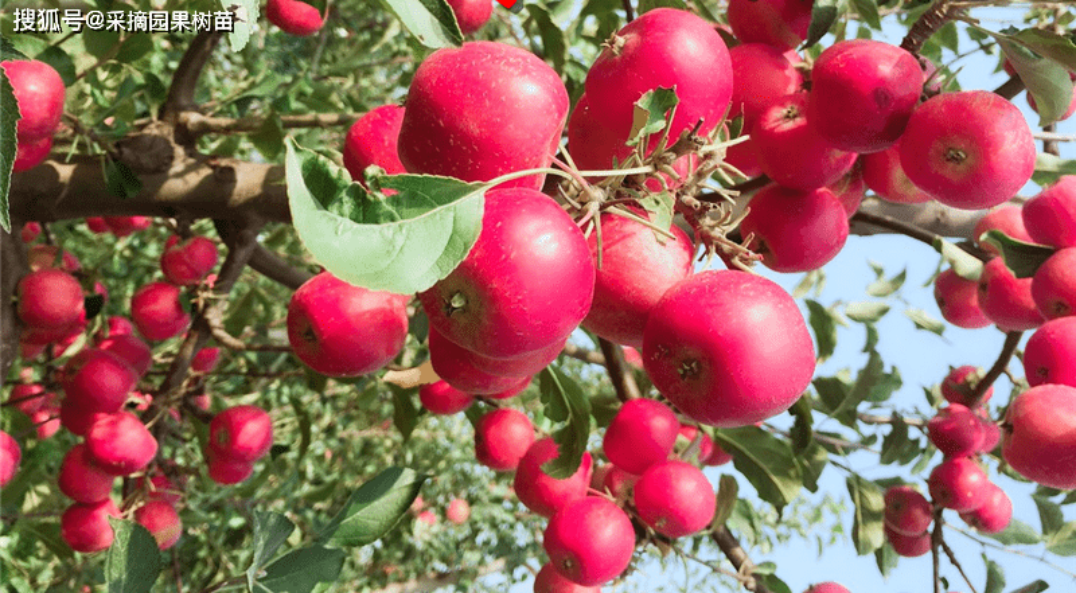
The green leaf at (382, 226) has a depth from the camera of 0.314m.
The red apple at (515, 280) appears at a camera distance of 0.347m.
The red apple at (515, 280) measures 0.053m across.
